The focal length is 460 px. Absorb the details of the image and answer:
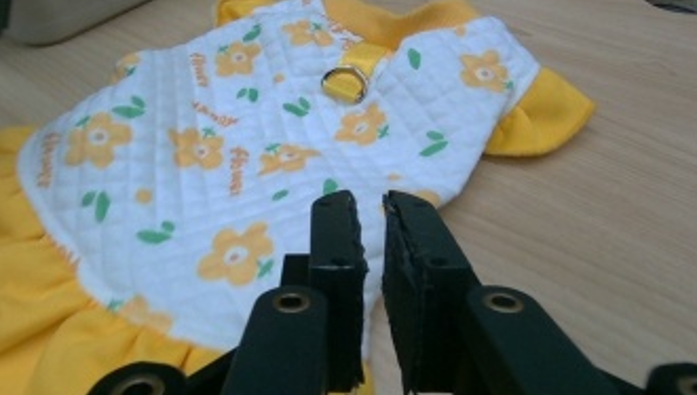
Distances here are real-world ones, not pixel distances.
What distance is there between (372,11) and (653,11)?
19.3 centimetres

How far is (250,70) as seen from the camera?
259 millimetres

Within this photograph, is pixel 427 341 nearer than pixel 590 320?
Yes

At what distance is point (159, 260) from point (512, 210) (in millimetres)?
149

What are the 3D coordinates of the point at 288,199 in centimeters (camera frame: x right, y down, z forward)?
(-2.5, 0.1, 18.9)

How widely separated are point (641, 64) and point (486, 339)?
28.0cm

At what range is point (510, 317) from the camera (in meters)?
0.066

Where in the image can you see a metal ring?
(347,79)

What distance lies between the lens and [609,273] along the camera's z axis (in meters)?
0.183

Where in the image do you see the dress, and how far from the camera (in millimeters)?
[231, 159], 213 millimeters

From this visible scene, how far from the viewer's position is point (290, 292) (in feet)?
0.225

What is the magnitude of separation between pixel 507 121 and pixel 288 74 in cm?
11.7

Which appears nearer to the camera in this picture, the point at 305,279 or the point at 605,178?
the point at 305,279

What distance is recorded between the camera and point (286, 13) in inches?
11.04

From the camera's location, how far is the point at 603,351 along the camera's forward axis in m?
0.162

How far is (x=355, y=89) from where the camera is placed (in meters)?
0.245

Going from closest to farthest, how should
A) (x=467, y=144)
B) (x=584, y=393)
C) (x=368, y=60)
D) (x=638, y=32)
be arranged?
(x=584, y=393), (x=467, y=144), (x=368, y=60), (x=638, y=32)

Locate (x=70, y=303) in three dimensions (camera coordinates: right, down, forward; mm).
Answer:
(-104, 40, 166)

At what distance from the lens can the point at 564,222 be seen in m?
0.200
